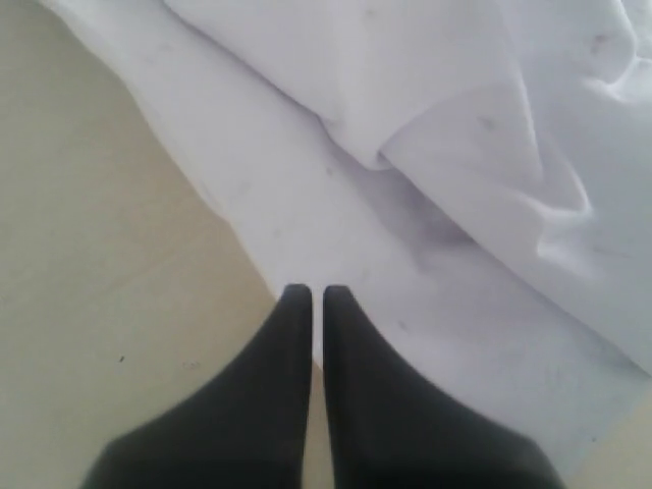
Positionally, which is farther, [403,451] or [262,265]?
[262,265]

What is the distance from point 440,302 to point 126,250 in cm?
12.8

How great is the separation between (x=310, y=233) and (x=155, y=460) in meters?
0.15

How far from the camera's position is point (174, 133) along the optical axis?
19.7 centimetres

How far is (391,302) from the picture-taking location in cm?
20.7

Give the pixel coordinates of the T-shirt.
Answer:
(458, 153)

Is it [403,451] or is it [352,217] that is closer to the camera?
[403,451]

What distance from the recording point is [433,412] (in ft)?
0.24

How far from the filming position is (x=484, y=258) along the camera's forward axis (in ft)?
0.70

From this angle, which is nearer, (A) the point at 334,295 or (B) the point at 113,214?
(A) the point at 334,295

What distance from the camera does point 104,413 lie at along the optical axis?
187mm

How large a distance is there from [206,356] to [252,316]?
0.02 meters

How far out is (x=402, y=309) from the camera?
208 mm

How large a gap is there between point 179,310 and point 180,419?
0.438ft

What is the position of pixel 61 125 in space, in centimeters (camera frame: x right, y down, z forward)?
(-10.0, -3.7, 19.3)

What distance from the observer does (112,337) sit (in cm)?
19.0

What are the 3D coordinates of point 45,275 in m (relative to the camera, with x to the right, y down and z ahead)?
(-0.103, 0.020, 0.187)

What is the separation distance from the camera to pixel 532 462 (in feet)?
0.20
